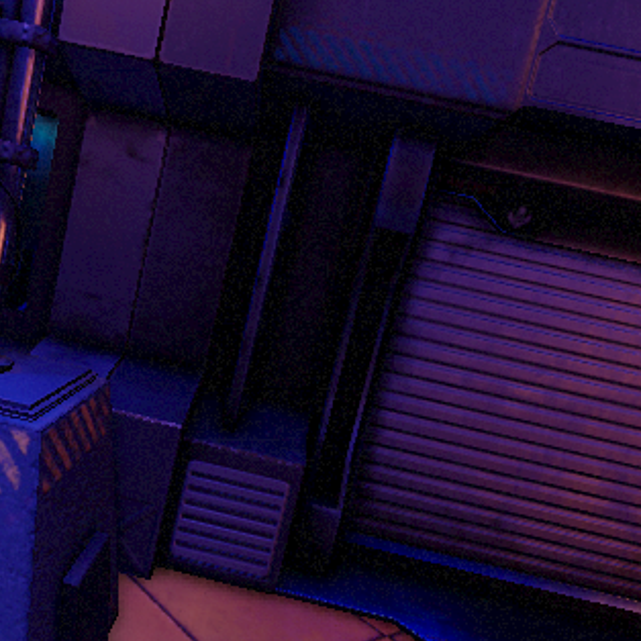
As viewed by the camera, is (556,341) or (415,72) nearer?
(415,72)

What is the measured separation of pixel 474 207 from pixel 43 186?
2342 millimetres

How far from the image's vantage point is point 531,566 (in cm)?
377

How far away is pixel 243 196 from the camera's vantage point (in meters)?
3.32

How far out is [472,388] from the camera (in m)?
3.65

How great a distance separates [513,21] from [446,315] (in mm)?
1419

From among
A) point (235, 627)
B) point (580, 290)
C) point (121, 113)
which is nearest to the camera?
point (235, 627)

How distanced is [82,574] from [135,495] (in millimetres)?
959

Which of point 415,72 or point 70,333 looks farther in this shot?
point 70,333

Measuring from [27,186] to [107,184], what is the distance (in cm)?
62

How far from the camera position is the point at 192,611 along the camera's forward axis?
2.77 meters

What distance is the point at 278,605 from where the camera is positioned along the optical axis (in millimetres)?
3021

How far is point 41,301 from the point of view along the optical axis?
341 centimetres

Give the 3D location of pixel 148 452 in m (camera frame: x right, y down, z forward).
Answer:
(-0.79, 0.59, 2.85)

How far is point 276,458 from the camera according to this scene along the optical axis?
3041 mm

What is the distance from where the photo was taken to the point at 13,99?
1.83m

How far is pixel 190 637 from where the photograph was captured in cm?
258

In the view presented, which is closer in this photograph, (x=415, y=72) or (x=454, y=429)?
(x=415, y=72)

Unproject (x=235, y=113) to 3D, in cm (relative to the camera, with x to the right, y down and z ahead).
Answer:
(-41, -95, 301)

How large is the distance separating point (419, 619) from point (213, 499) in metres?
1.16

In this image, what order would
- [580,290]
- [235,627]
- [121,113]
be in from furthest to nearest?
[580,290] > [121,113] > [235,627]

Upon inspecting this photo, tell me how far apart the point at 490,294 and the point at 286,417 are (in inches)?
49.5

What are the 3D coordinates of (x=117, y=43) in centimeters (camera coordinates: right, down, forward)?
(-86, -116, 267)
